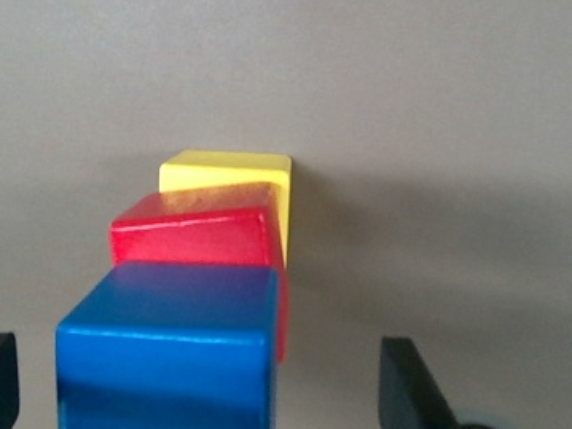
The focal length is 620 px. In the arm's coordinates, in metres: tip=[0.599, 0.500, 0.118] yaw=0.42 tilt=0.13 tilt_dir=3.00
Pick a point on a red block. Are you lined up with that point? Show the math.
Red block: pixel (207, 225)
Where the gripper would land: (205, 353)
Error right in the picture ≈ -0.003 m
Error up in the picture ≈ 0.031 m
Picture right, in the arm's axes = (cos(yaw), sin(yaw)) = (cos(0.42), sin(0.42)) = (0.913, 0.408)
Picture up, in the arm's axes = (-sin(yaw), cos(yaw)) = (-0.408, 0.913)
Move = error right × picture right + error up × picture up = -0.003 × (0.913, 0.408) + 0.031 × (-0.408, 0.913) = (-0.015, 0.027) m
New position = tip + move = (0.599, 0.500) + (-0.015, 0.027) = (0.584, 0.527) m
Distance to move = √((-0.015)² + 0.027²) = 0.031 m
Lined up (within 0.02 m)? 0.031 ≥ 0.02, so no
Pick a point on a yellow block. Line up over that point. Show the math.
Yellow block: pixel (195, 169)
Where the gripper would land: (205, 353)
Error right in the picture ≈ -0.014 m
Error up in the picture ≈ 0.041 m
Picture right, in the arm's axes = (cos(yaw), sin(yaw)) = (cos(0.42), sin(0.42)) = (0.913, 0.408)
Picture up, in the arm's axes = (-sin(yaw), cos(yaw)) = (-0.408, 0.913)
Move = error right × picture right + error up × picture up = -0.014 × (0.913, 0.408) + 0.041 × (-0.408, 0.913) = (-0.030, 0.032) m
New position = tip + move = (0.599, 0.500) + (-0.030, 0.032) = (0.569, 0.532) m
Distance to move = √((-0.030)² + 0.032²) = 0.044 m
Lined up to begin with (within 0.02 m)? 0.044 ≥ 0.02, so no
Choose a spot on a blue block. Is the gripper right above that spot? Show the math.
Blue block: pixel (166, 350)
Where the gripper would land: (205, 353)
Error right in the picture ≈ -0.005 m
Error up in the picture ≈ 0.011 m
Picture right, in the arm's axes = (cos(yaw), sin(yaw)) = (cos(0.42), sin(0.42)) = (0.913, 0.408)
Picture up, in the arm's axes = (-sin(yaw), cos(yaw)) = (-0.408, 0.913)
Move = error right × picture right + error up × picture up = -0.005 × (0.913, 0.408) + 0.011 × (-0.408, 0.913) = (-0.009, 0.008) m
New position = tip + move = (0.599, 0.500) + (-0.009, 0.008) = (0.590, 0.508) m
Distance to move = √((-0.009)² + 0.008²) = 0.012 m
Lined up (within 0.02 m)? 0.012 < 0.02, so yes
